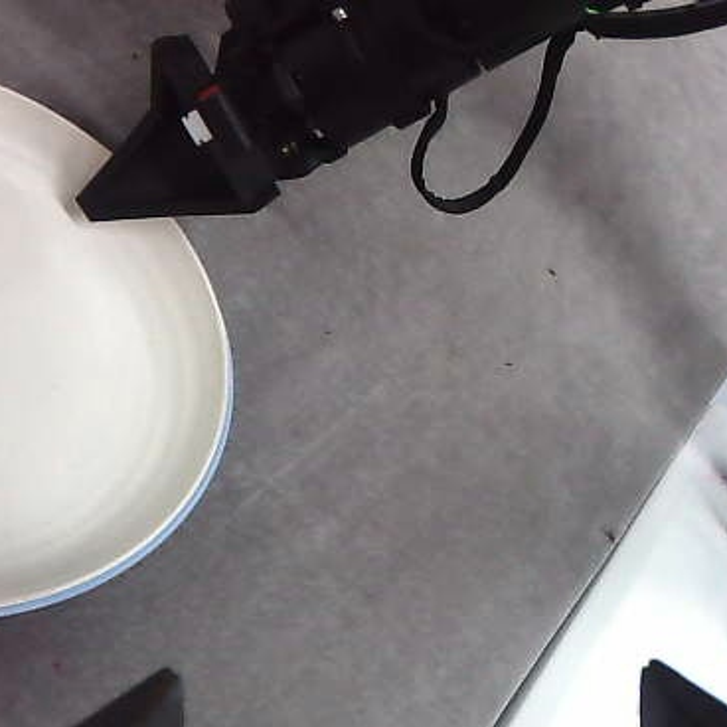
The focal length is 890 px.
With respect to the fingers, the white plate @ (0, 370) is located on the left.
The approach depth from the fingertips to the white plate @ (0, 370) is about 0.215 m.
